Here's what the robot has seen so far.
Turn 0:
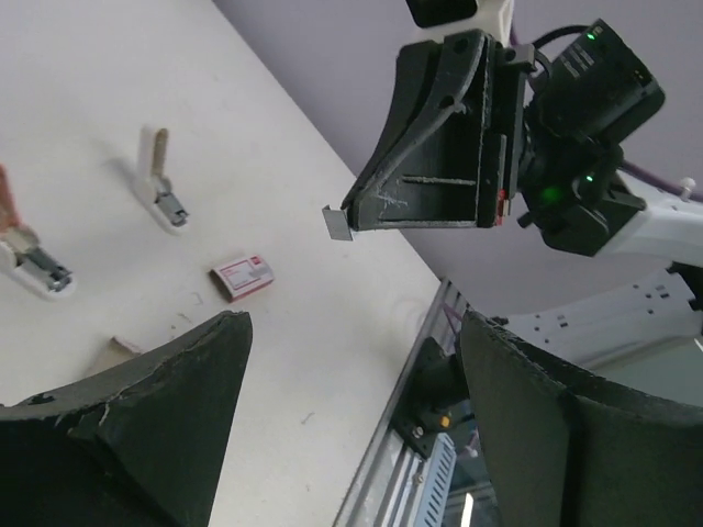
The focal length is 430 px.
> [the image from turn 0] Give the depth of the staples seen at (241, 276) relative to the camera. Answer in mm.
454 mm
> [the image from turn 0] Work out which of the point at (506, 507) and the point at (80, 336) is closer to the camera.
The point at (506, 507)
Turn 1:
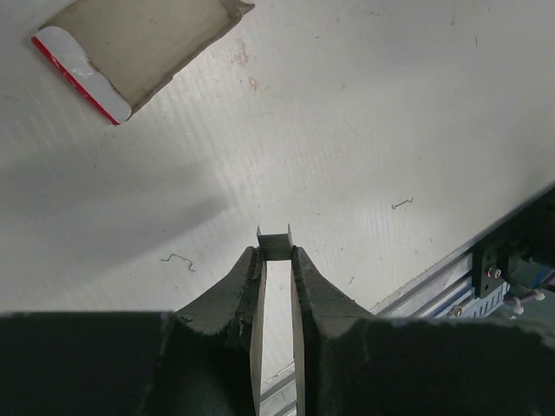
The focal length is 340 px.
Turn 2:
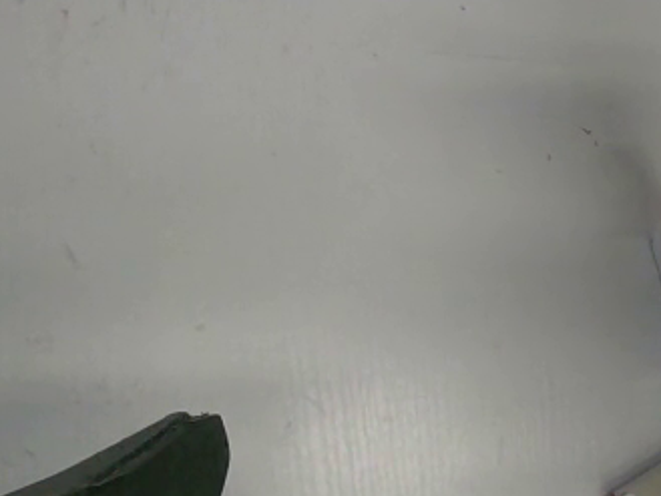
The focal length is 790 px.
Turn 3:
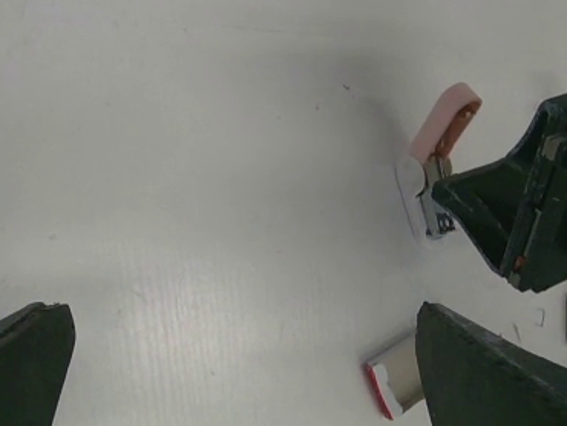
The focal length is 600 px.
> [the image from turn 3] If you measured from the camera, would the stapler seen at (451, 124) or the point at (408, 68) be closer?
The stapler seen at (451, 124)
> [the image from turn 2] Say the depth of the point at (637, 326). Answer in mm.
380 mm
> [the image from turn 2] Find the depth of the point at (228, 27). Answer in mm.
356 mm
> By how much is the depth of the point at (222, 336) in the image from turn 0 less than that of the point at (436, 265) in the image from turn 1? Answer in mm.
179 mm
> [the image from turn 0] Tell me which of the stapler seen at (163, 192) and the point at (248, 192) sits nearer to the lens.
The stapler seen at (163, 192)
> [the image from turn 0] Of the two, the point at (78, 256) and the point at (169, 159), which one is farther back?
The point at (169, 159)
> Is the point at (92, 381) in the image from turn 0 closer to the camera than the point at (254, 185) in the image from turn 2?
Yes
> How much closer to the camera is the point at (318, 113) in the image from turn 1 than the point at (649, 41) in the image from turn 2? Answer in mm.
227 mm
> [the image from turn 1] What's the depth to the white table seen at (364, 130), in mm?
206 mm
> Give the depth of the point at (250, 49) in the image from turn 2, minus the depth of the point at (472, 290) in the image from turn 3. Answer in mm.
-77 mm
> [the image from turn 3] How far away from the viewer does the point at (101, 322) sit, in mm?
316 mm
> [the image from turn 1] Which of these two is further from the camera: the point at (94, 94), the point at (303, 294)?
The point at (94, 94)
